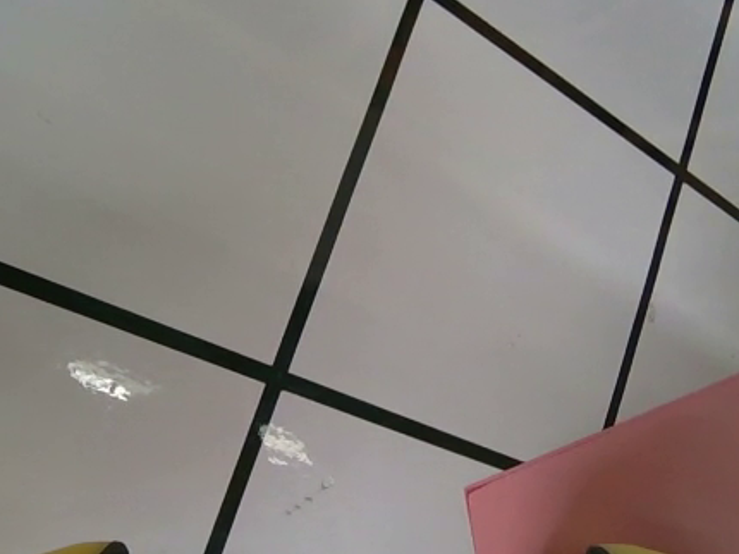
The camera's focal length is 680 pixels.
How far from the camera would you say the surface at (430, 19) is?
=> 6.7 in
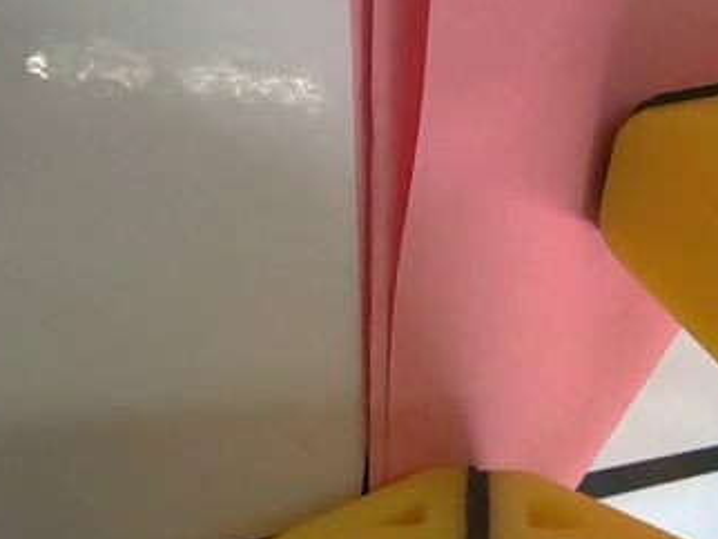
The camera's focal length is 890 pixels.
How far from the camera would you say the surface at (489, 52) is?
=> 3.3 in
